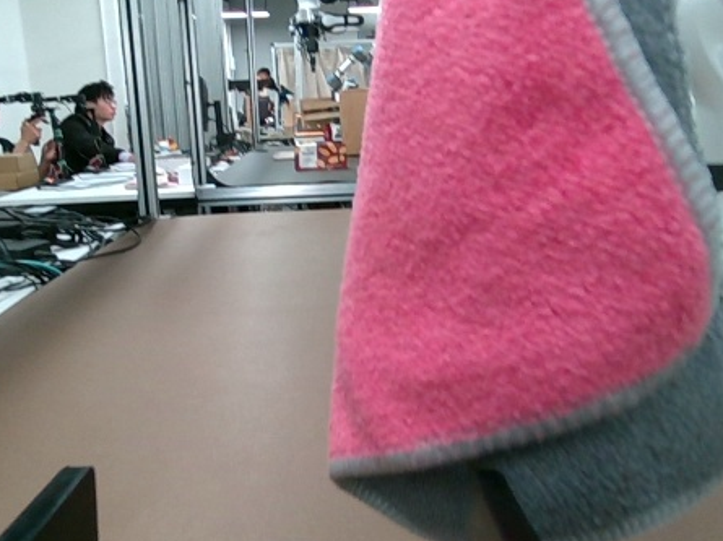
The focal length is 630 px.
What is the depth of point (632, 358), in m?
0.130
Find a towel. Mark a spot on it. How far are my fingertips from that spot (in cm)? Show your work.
Where the fingertips would meet: at (285, 482), depth: about 16.4 cm
Towel: at (532, 187), depth: about 13.9 cm
Forward = object depth - fingertip depth = 13.9 - 16.4 = -2.5 cm
Right of the fingertips: about 5.6 cm
Down from the fingertips: about -7.5 cm
Straight-line distance = sqrt(forward^2 + right^2 + down^2) = sqrt((-2.5)^2 + 5.6^2 + (-7.5)^2) = 9.7 cm
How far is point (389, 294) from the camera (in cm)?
15.5
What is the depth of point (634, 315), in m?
0.130
